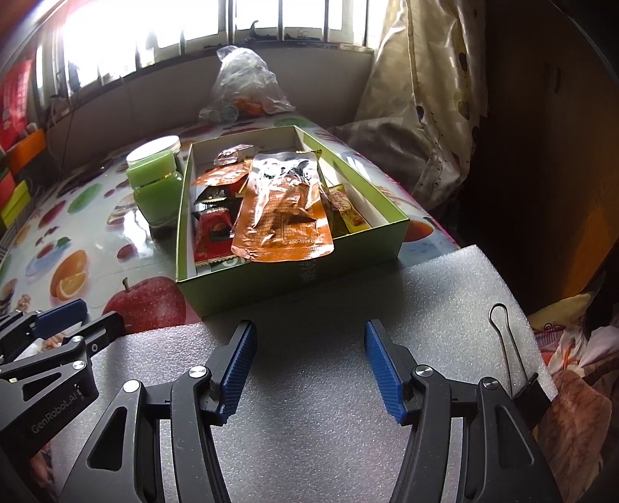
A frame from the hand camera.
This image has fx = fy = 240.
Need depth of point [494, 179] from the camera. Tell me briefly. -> About 535 mm.
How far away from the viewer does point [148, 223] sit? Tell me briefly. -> Estimated at 195 mm.
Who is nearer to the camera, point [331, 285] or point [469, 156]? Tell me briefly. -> Point [331, 285].
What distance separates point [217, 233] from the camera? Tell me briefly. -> 172 mm from the camera.
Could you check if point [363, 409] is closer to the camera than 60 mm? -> No
